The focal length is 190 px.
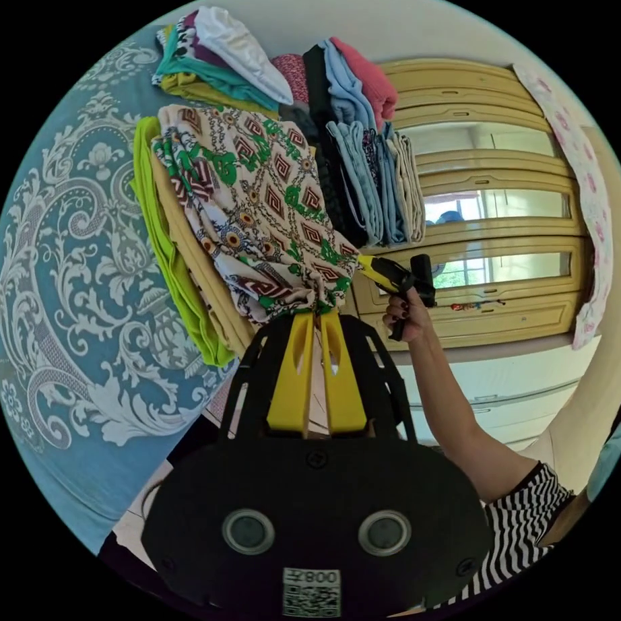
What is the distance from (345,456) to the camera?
0.046 meters

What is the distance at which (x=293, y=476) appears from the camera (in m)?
0.041

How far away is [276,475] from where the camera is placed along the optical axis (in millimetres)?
41

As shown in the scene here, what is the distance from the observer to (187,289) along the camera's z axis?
0.767 ft

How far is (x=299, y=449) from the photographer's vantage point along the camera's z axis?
0.048m

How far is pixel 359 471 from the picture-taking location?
41 millimetres

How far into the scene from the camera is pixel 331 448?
48mm

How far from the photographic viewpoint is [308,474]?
41 mm

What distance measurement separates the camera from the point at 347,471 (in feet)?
0.136
